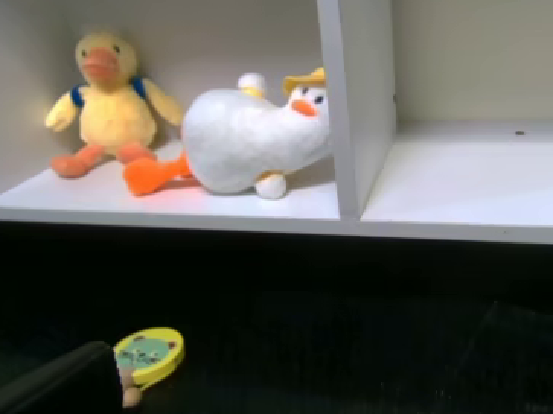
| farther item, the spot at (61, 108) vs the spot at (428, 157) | spot at (61, 108) |
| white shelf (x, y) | (348, 78) |
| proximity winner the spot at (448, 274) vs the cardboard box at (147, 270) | cardboard box not found |
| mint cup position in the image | not visible |
